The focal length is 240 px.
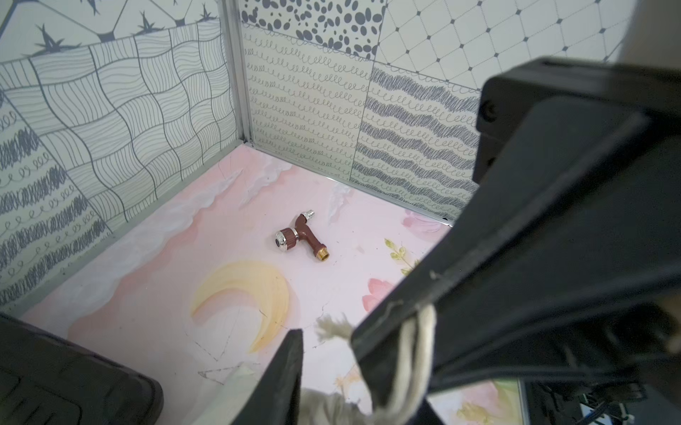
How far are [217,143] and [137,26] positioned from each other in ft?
0.927

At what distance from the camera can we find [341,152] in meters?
0.660

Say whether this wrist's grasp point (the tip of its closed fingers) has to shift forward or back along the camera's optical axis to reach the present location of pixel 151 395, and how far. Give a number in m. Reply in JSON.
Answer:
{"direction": "forward", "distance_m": 0.167}

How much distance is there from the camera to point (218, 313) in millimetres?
377

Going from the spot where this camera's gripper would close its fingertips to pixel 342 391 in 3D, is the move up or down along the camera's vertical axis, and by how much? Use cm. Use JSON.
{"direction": "down", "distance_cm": 19.1}

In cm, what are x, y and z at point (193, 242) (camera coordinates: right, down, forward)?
(-27.0, 6.3, 45.3)

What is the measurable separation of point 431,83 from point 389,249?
328mm

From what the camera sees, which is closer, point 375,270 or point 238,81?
point 375,270

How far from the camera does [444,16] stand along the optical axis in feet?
1.335

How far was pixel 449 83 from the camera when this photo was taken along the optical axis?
465mm

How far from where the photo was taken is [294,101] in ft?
2.036

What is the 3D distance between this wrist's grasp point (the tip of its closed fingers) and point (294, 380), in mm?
22

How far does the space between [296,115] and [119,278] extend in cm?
49.2

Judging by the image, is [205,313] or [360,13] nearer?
[205,313]

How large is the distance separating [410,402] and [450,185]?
62.2 cm

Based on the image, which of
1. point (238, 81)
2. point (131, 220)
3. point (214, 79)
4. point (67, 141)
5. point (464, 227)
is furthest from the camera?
point (238, 81)

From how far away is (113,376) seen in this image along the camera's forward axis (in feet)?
0.826

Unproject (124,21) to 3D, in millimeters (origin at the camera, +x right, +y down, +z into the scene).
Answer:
(-330, -271, 371)

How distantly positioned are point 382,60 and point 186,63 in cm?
40.3

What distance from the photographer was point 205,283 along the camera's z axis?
40.5 centimetres

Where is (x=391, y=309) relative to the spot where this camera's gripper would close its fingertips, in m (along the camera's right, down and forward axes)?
(0.012, -0.028, -0.041)

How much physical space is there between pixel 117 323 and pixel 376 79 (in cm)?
60.3

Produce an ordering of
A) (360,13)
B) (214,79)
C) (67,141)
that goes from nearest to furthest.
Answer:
(67,141)
(360,13)
(214,79)

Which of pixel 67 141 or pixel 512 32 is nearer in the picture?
pixel 67 141

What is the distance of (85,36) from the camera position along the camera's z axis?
333 mm

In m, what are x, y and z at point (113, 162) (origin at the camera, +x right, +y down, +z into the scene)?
(-0.391, -0.072, 0.418)

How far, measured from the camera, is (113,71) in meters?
0.377
